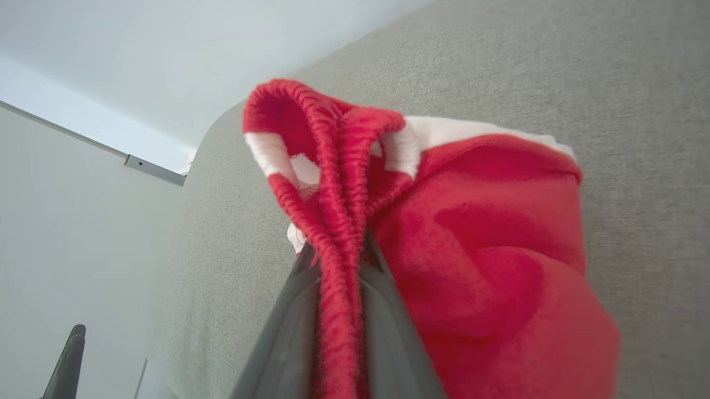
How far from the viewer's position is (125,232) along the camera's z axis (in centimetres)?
92.9

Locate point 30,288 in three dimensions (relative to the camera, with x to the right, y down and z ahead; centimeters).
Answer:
(-88.4, 24.4, 71.6)

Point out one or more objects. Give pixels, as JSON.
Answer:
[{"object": "red band", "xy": [333, 183]}]

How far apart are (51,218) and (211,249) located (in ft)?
2.79

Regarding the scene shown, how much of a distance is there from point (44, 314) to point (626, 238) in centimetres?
118.3

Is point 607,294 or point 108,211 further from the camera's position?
point 108,211

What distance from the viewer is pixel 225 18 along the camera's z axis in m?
0.53

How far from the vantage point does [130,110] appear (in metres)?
0.96

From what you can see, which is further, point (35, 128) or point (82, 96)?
point (82, 96)

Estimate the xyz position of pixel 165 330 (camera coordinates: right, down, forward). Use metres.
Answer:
(-0.238, 0.165, 0.348)

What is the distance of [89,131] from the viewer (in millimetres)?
945

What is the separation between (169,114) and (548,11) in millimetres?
1063

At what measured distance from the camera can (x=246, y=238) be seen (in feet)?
0.97

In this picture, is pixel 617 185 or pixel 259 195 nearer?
pixel 617 185

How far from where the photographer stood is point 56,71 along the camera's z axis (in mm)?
820

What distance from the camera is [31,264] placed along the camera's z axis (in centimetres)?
72.0

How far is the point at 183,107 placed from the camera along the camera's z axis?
868mm

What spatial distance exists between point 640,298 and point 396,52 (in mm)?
266
